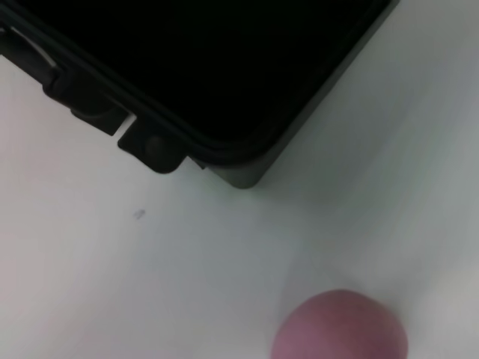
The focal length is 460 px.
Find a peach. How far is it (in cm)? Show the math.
Location: (340, 329)
Edges: (282, 324), (401, 324)
Apparent size = 401 − 282 = 119 px
Real size ≈ 5.4 cm
Depth = focal length × real size / apparent size = 460 × 5.4 / 119 = 20.9 cm
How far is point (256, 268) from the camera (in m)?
0.23
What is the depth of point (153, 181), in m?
0.24
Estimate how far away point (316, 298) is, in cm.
21.9
